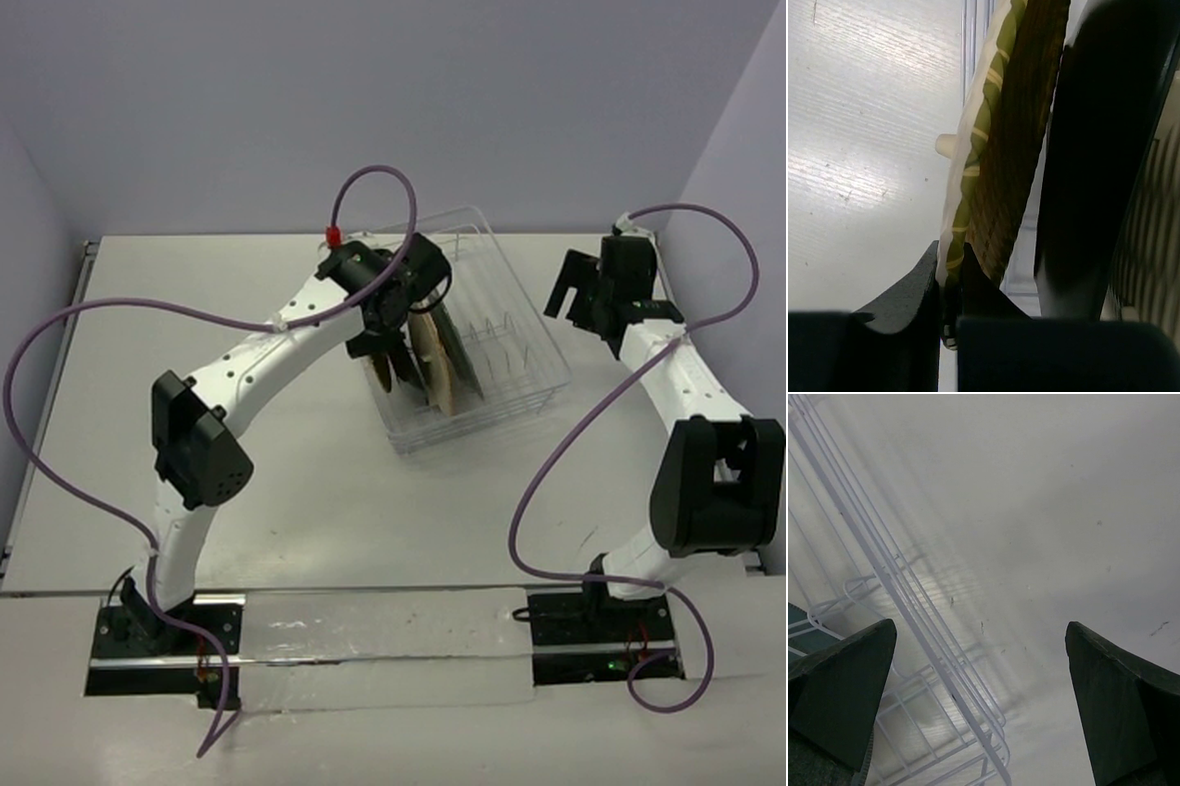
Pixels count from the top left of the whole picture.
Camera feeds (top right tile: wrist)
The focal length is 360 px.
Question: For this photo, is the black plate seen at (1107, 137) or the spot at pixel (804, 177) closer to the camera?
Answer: That would be the black plate seen at (1107, 137).

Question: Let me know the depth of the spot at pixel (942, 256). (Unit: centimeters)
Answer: About 10.7 cm from the camera.

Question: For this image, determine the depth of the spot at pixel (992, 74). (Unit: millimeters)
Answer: 94 mm or so.

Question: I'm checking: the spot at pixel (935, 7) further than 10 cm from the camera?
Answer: yes

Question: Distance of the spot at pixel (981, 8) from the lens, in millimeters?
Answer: I'd say 283 mm.

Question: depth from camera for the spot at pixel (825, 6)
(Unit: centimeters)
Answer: Depth: 28.2 cm.

